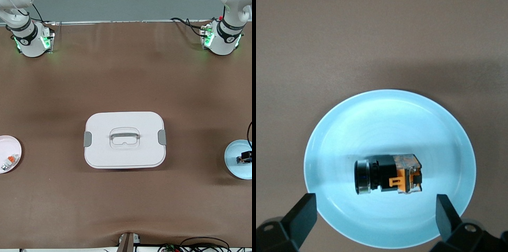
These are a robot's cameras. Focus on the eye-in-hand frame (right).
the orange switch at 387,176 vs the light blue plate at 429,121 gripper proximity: the orange switch
